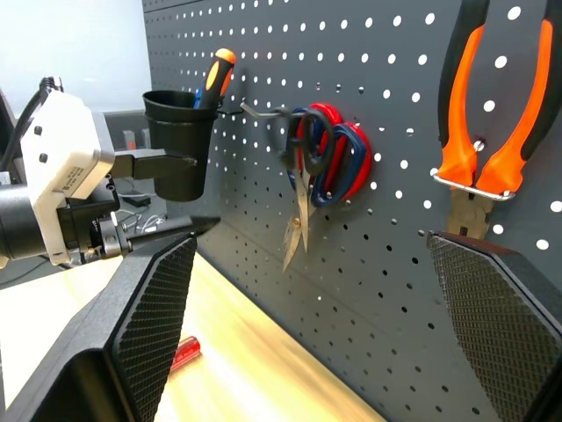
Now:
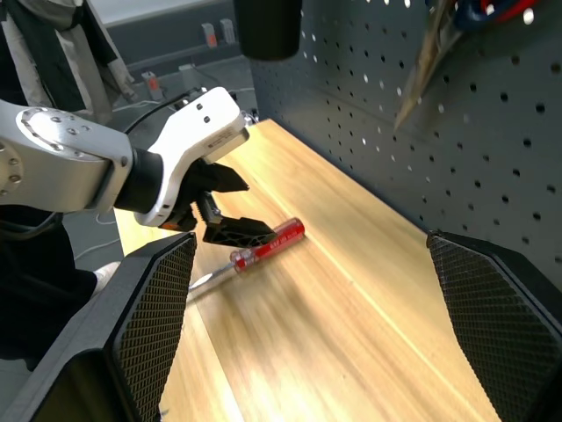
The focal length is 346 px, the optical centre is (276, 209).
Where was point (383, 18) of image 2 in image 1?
[266, 180]
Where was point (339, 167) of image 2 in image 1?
[237, 286]
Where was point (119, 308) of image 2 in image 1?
on the gripper
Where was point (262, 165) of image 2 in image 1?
hidden
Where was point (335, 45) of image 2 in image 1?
[234, 190]
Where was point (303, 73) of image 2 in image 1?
[209, 205]
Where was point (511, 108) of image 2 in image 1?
[348, 257]
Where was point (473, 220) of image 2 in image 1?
[336, 337]
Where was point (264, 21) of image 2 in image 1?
[176, 174]
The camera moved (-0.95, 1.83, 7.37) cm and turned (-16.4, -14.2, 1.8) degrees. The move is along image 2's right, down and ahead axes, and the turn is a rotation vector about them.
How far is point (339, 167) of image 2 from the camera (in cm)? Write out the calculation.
Same point in image 1: (237, 286)
Lens distortion: small
Corrected for the turn = (237, 286) rotated by (16.4, 14.2, -1.8) degrees = (325, 185)
Shift in y = 185 − 167 = 18 px
Pixels from centre = 185 − 209 = -24 px
Depth = (focal length × move down − pixels from centre × move ahead) / shift = (346 × 1.83 − (-24) × 7.37) / 18 = (633.18 − (-176.88)) / 18 = 810.06 / 18 = 45.0 cm
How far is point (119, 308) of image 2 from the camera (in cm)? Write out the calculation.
Same point in image 1: it moves with the camera, so can't triangulate
Depth by eye ≈ 6.4 cm
